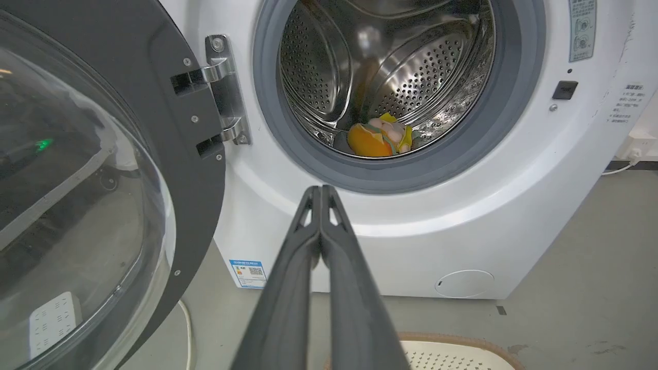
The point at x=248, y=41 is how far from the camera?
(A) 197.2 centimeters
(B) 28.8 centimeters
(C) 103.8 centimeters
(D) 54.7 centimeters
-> B
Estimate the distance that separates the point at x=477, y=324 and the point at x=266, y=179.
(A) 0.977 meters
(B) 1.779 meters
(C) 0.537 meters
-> C
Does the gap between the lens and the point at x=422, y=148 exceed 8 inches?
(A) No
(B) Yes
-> B
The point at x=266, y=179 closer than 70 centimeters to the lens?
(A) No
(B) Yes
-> B
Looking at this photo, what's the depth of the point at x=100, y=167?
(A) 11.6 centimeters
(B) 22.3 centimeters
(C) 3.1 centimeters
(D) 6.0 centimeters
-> B
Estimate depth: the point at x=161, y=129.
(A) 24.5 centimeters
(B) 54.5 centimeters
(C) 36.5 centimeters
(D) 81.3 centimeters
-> A
